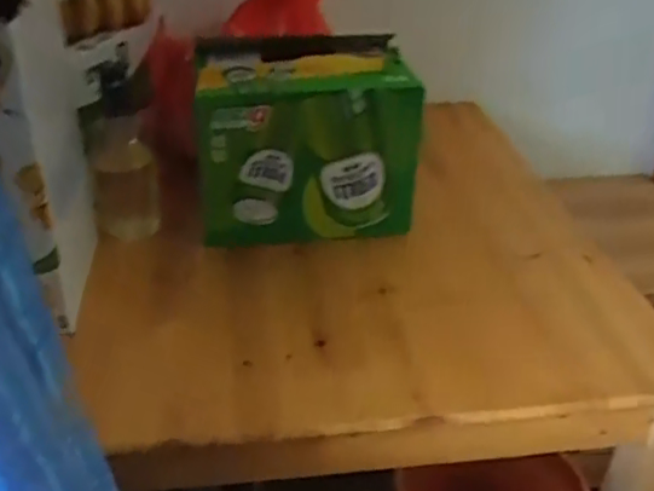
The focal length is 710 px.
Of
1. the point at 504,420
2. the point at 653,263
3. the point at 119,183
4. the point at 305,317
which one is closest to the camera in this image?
the point at 504,420

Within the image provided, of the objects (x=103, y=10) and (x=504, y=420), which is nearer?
(x=504, y=420)

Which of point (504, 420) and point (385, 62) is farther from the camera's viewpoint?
point (385, 62)

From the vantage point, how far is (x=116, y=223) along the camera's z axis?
0.891m

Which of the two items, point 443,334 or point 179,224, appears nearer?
point 443,334

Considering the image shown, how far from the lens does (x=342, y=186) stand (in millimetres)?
866

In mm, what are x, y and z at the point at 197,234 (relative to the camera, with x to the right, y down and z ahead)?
(-165, -15, 897)

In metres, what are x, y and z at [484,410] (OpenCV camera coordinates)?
(0.149, 0.157, 0.674)

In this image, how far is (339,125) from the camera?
32.12 inches

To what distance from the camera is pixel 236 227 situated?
888 millimetres

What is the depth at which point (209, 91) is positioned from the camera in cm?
79.7

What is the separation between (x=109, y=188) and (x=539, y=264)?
53.6 centimetres

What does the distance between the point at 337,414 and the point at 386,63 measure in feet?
1.327

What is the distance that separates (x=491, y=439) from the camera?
69.7 cm

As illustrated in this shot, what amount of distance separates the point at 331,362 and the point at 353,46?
41.4 cm

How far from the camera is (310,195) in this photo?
2.831ft

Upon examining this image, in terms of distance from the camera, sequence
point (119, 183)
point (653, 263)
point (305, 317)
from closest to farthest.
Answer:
point (305, 317) → point (119, 183) → point (653, 263)

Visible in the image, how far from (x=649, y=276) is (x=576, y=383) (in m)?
0.500

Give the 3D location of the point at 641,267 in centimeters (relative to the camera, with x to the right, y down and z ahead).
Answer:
(50.2, 3.6, 114.3)

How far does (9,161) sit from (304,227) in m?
0.370

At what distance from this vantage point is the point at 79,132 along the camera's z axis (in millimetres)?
816

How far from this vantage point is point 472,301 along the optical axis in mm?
827

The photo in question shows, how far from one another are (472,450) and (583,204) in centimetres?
67.1
